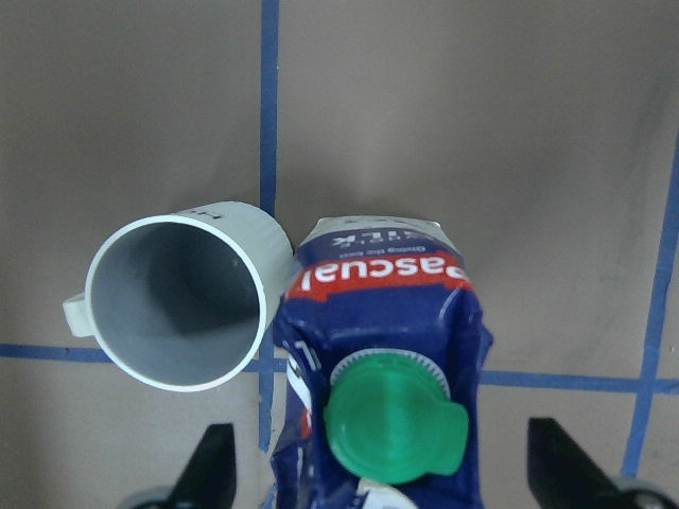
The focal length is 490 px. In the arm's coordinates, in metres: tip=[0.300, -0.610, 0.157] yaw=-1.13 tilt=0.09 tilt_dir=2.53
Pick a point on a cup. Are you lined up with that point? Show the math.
Cup: at (177, 302)
Going straight down, the gripper lands at: (379, 435)
Error right in the picture ~ -0.124 m
Error up in the picture ~ 0.012 m
Picture right, in the arm's axes = (cos(yaw), sin(yaw)) = (cos(-1.13), sin(-1.13)) = (0.427, -0.904)
Picture up, in the arm's axes = (-sin(yaw), cos(yaw)) = (0.904, 0.427)
Move = error right * picture right + error up * picture up = -0.124 * (0.427, -0.904) + 0.012 * (0.904, 0.427) = (-0.042, 0.117) m
Goal = tip + move = (0.300, -0.610) + (-0.042, 0.117) = (0.258, -0.493) m
Length of the move = sqrt((-0.042)**2 + 0.117**2) = 0.124 m
Lined up (within 0.02 m)? 0.124 >= 0.02, so no
